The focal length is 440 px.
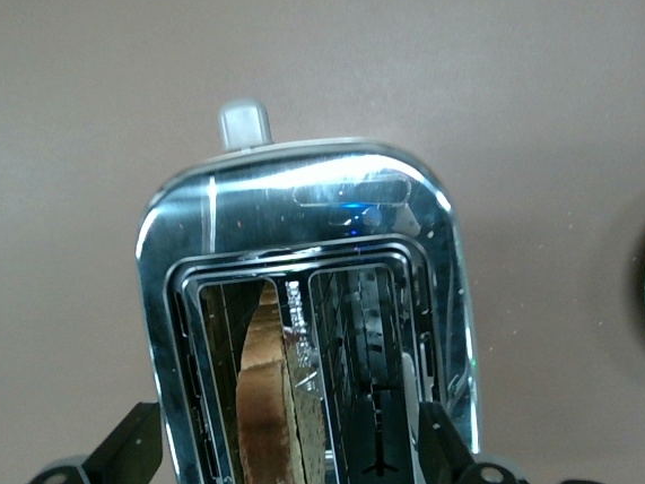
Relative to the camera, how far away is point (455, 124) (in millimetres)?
350

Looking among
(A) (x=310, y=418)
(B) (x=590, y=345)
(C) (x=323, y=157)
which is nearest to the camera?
(C) (x=323, y=157)

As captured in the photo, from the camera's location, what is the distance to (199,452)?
0.210 m

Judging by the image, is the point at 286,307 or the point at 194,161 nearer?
the point at 286,307

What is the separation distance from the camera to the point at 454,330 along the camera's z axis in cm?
19.5

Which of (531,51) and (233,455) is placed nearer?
(233,455)

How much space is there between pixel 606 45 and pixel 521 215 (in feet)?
0.458

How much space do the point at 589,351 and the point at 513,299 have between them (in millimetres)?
79

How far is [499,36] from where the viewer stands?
337 mm

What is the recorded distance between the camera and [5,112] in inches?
14.97

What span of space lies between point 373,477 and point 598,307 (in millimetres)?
255

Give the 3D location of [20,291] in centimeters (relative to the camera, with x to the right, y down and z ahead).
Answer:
(-28.5, 4.6, 40.7)

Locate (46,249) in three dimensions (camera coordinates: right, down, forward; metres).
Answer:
(-0.254, 0.007, 0.398)

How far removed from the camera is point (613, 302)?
0.361 meters

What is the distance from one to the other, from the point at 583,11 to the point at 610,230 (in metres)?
0.169

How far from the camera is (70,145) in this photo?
0.380 meters

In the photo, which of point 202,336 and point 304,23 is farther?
point 304,23

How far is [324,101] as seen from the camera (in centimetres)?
35.6

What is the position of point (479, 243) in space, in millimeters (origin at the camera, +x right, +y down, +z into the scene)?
(130, 1, 364)

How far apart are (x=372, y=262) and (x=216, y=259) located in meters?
0.069

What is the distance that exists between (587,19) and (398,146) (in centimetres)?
16.7

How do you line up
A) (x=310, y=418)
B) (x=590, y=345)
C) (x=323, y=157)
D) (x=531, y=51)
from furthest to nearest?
1. (x=590, y=345)
2. (x=531, y=51)
3. (x=310, y=418)
4. (x=323, y=157)

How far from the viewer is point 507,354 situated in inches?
14.83
